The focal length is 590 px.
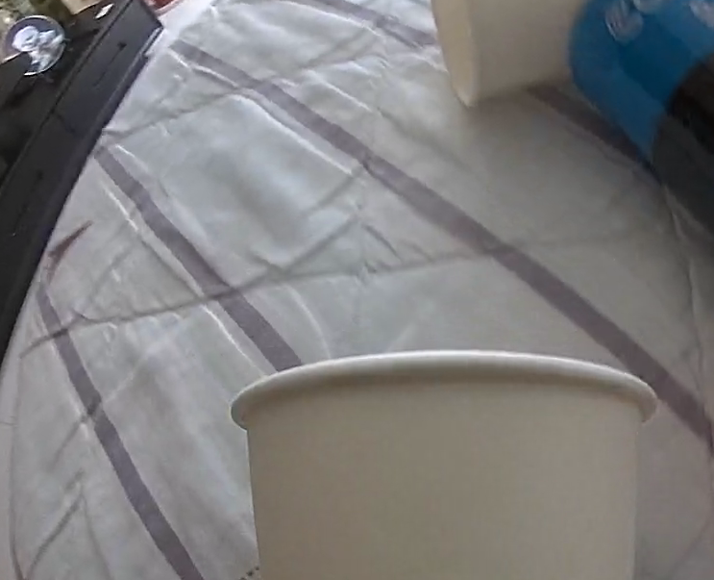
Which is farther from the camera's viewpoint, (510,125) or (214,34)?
(214,34)

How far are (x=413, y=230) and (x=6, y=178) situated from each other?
4.918 feet

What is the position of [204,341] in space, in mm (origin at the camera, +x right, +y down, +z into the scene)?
(-50, 15, 190)

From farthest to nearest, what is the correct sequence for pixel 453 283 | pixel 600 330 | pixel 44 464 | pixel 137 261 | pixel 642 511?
pixel 137 261, pixel 44 464, pixel 453 283, pixel 600 330, pixel 642 511

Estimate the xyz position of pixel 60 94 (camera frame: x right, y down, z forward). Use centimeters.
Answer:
(-83.3, -59.5, 146.6)

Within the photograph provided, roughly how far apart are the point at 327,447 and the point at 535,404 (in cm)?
2.7

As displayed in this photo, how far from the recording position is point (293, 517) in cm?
7.8

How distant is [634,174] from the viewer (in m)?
0.173

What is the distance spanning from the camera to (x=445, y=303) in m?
0.169

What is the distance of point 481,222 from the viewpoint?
0.589 ft

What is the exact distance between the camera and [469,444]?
0.069m

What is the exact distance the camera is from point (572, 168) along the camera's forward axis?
0.180 meters

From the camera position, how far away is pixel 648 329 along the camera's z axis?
0.480 ft

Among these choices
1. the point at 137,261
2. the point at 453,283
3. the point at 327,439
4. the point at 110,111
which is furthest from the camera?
the point at 110,111

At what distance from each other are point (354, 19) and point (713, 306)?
20.0 cm

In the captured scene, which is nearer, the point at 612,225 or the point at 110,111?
the point at 612,225

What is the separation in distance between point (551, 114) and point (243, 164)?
0.114 metres

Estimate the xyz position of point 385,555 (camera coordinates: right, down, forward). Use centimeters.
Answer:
(0.3, 3.3, 6.9)

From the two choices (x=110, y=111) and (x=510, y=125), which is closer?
(x=510, y=125)

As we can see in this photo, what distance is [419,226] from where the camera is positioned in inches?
7.32

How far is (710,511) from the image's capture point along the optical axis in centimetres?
11.7

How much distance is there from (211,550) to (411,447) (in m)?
0.110

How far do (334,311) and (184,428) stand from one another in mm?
59
